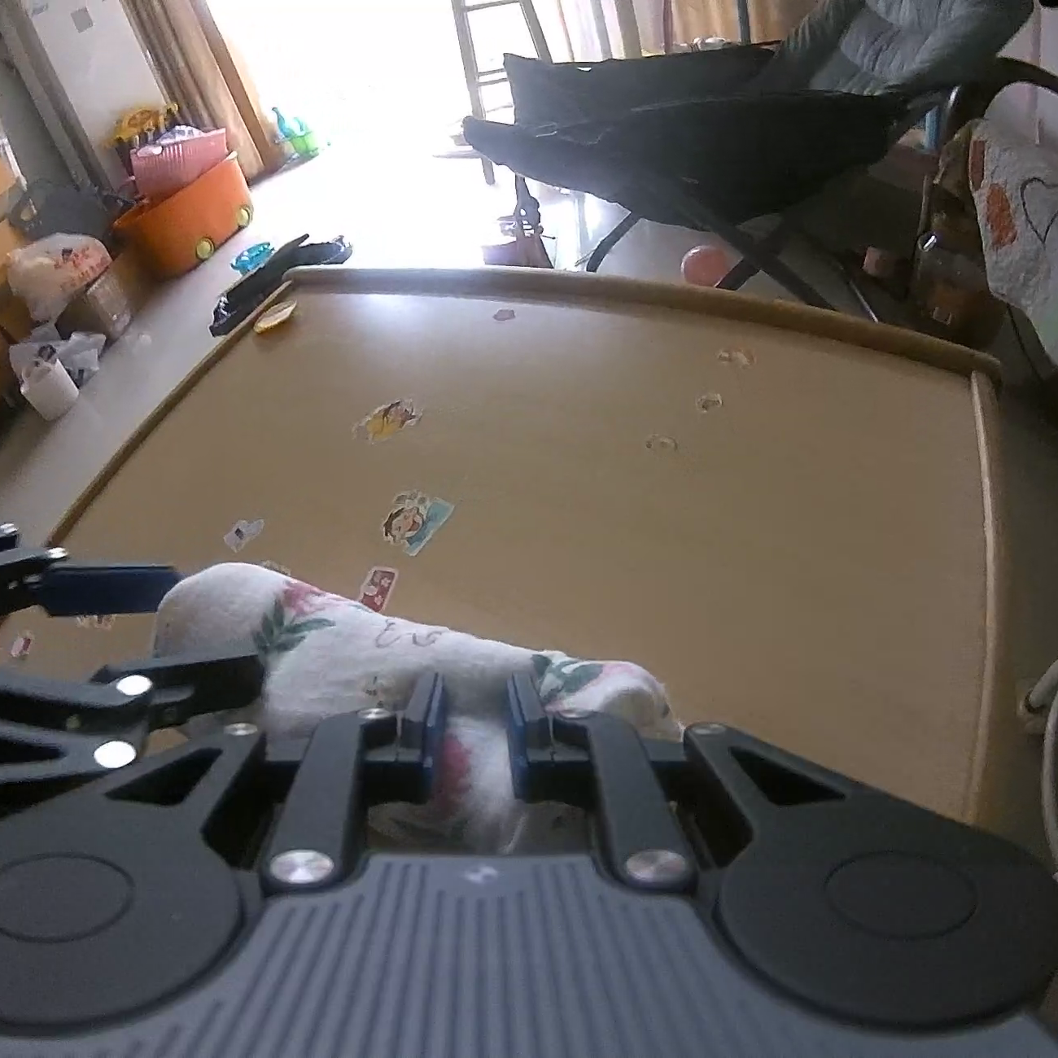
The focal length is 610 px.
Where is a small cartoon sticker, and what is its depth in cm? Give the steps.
Position in the image: (415, 516)
Edge pixels: (396, 545), (429, 497)
Apparent span = √((429 - 396)² + (545 - 497)²) = 58 px
Actual span ≈ 2.5 cm
Distance from the camera = focal length · actual span / apparent span = 610 · 2.5 / 58 = 26.3 cm
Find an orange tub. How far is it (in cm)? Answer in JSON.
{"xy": [176, 233], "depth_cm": 174.9}
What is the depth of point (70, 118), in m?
1.578
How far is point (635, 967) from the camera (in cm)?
4.1
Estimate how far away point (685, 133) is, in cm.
52.4
